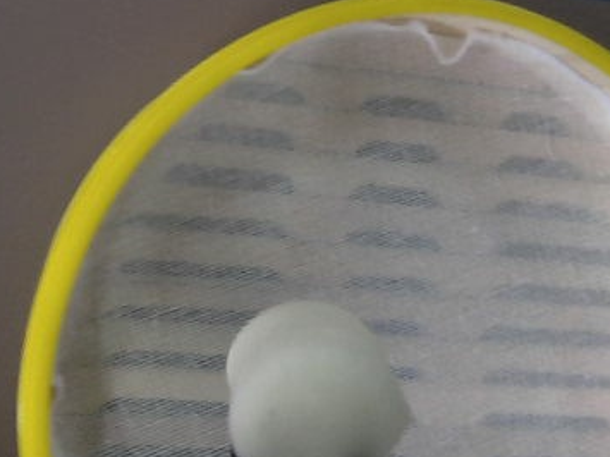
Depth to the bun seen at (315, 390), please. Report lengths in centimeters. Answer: 14.9 cm from the camera.
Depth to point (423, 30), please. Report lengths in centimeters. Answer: 24.4 cm from the camera.
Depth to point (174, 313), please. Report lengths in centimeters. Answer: 24.7 cm from the camera.
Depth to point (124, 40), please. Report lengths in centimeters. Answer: 25.7 cm from the camera.
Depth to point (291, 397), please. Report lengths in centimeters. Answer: 14.7 cm from the camera.
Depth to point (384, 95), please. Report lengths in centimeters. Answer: 25.6 cm from the camera.
